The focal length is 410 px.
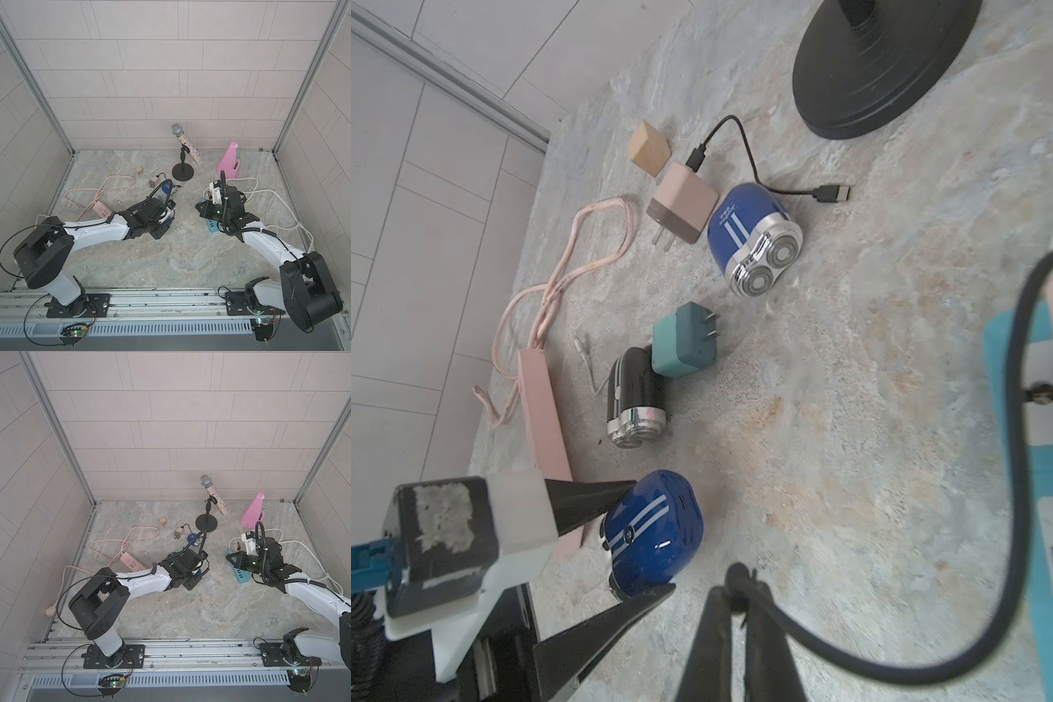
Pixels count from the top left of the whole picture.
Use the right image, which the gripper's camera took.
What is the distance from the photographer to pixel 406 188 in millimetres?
670

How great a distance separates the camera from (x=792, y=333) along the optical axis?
25.6 cm

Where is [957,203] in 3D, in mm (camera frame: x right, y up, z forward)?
(131, 69, 198)

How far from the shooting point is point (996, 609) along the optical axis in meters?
0.14

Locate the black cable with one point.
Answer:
(1015,487)

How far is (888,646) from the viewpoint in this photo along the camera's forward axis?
17.3 cm

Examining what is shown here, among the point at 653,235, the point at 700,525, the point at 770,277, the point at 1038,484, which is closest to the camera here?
the point at 1038,484

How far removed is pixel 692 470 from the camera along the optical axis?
0.29m

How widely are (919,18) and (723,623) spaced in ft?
0.94

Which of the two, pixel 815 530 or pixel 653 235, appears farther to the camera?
pixel 653 235

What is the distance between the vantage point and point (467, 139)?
723 mm

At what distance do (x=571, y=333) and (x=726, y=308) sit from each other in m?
0.25

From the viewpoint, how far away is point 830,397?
0.23 m

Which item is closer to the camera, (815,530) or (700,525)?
(815,530)

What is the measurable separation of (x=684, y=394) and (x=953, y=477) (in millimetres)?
195

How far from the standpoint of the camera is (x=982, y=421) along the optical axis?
6.58 inches

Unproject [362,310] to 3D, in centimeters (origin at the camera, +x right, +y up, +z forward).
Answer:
(-48.7, 5.4, 63.6)

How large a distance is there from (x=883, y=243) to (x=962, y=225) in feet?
0.13
